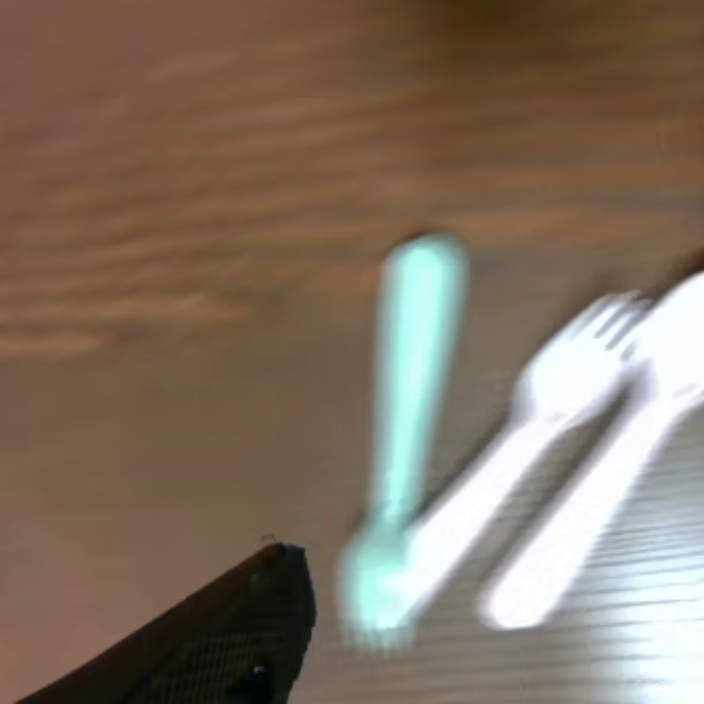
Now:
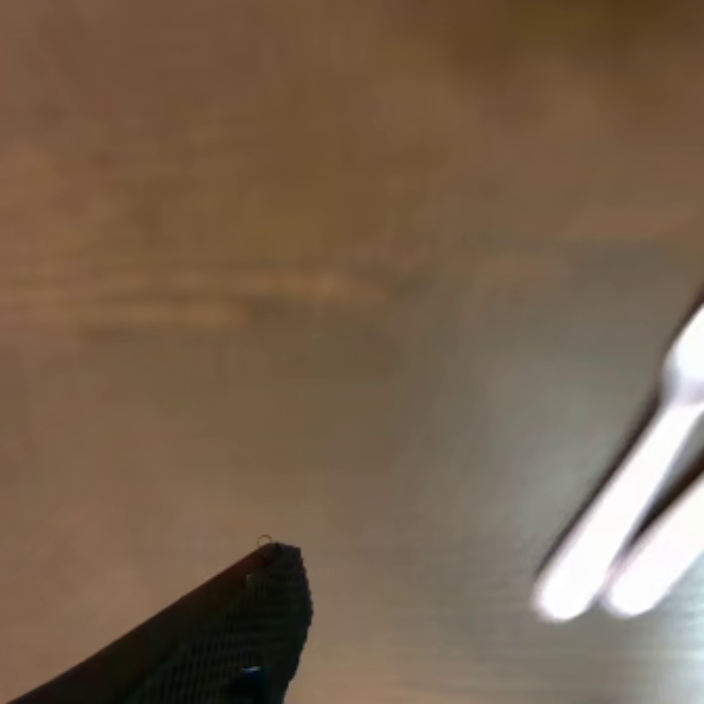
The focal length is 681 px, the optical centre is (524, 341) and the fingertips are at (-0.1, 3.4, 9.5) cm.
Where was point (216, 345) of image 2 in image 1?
[74, 376]
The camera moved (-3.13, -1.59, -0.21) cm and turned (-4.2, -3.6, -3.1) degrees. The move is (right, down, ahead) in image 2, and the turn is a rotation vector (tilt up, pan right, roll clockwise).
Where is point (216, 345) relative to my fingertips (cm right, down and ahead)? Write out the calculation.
Same point in image 1: (74, 376)
Lens distortion: small
With the camera's turn undone = (74, 376) rotated by (4.2, 3.6, 3.1) degrees = (133, 303)
Shift in x = 133 − 216 = -83 px
Pixels from centre = 133 − 524 = -391 px
Depth = (focal length × move right − pixels from centre × move ahead) / shift = (681 × (-3.13) − (-391) × (-0.21)) / (-83) = (-2131.53 − 82.11) / (-83) = -2213.64 / (-83) = 26.7 cm
Right of the camera = (x − centre x) × depth / focal length = (216 − 524) × 26.7 / 681 = -12.1 cm
Down from the camera = (y − centre y) × depth / focal length = (345 − 341) × 26.7 / 681 = 0.2 cm
From the fingertips = (right, down, depth) − fingertips = (-12.1, 0.2, 26.7) − (-0.1, 3.4, 9.5) = (-12.0, -3.2, 17.2) cm
If I closed now, would that point be between the fingertips? no
